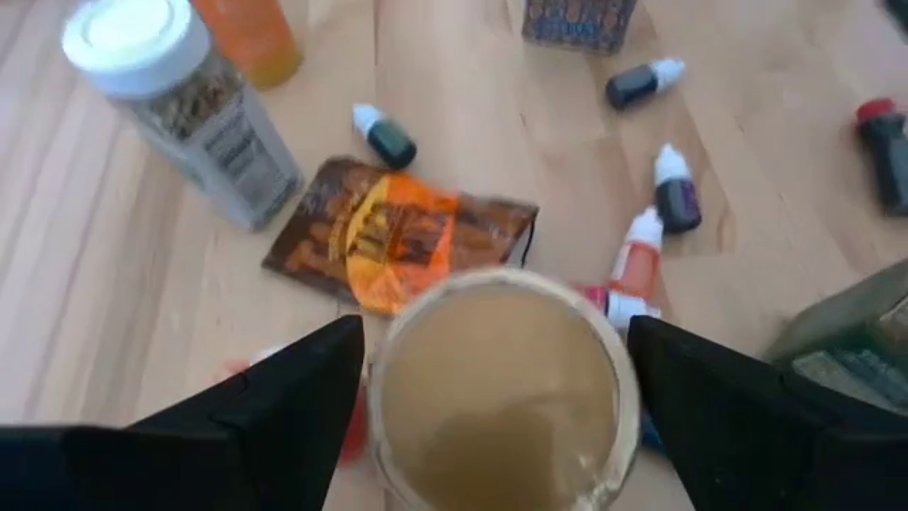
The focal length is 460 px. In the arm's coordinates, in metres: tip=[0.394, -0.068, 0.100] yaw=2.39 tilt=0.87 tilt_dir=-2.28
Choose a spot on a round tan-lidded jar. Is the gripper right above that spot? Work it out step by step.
Round tan-lidded jar: at (497, 391)
Going straight down, the gripper lands at: (500, 339)
Gap right in the picture ≈ -0.001 m
Gap up in the picture ≈ -0.015 m
Picture right, in the arm's axes = (cos(yaw), sin(yaw)) = (cos(2.39), sin(2.39)) = (-0.731, 0.683)
Picture up, in the arm's axes = (-sin(yaw), cos(yaw)) = (-0.683, -0.731)
Move = gap right × picture right + gap up × picture up = -0.001 × (-0.731, 0.683) + (-0.015) × (-0.683, -0.731) = (0.011, 0.010) m
Goal = tip + move = (0.394, -0.068) + (0.011, 0.010) = (0.405, -0.058) m
Distance to move = √(0.011² + 0.010²) = 0.015 m
Lined up (within 0.02 m)? 0.015 < 0.02, so yes
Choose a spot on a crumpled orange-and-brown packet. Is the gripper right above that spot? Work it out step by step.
Crumpled orange-and-brown packet: at (399, 242)
Going straight down, the gripper lands at: (500, 339)
Gap right in the picture ≈ -0.043 m
Gap up in the picture ≈ 0.081 m
Picture right, in the arm's axes = (cos(yaw), sin(yaw)) = (cos(2.39), sin(2.39)) = (-0.731, 0.683)
Picture up, in the arm's axes = (-sin(yaw), cos(yaw)) = (-0.683, -0.731)
Move = gap right × picture right + gap up × picture up = -0.043 × (-0.731, 0.683) + 0.081 × (-0.683, -0.731) = (-0.024, -0.089) m
Goal = tip + move = (0.394, -0.068) + (-0.024, -0.089) = (0.370, -0.157) m
Distance to move = √((-0.024)² + (-0.089)²) = 0.092 m
Lined up (within 0.02 m)? 0.092 ≥ 0.02, so no
